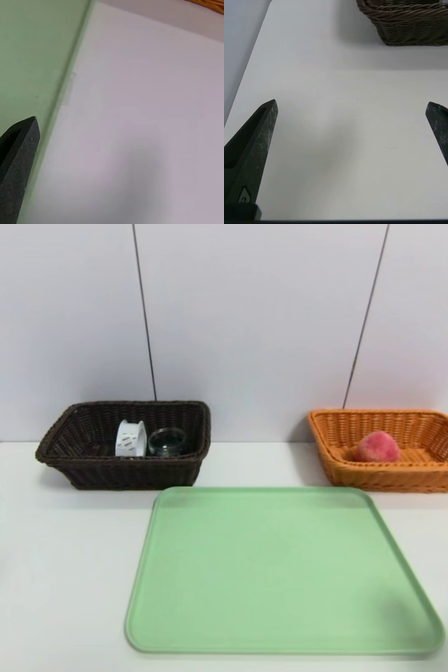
<question>how far away is pixel 217,153 from the camera in this shot</question>
<answer>Judging by eye, pixel 217,153 is 25 centimeters from the camera.</answer>
<question>how far away is pixel 131,121 from the camera in this shot</question>
<answer>Judging by eye, pixel 131,121 is 25 centimeters from the camera.</answer>
<question>What's the range from the camera to pixel 193,158?</question>
<answer>Relative to the camera, pixel 193,158 sits at a depth of 24 centimeters.</answer>
<question>What's the distance from my viewpoint to pixel 200,163?</question>
<answer>The range from the camera to pixel 200,163 is 24 centimeters.</answer>
<question>Estimate how far from the lens pixel 46,80 is.</question>
<answer>The distance between the camera and pixel 46,80 comes out to 25 centimeters.</answer>
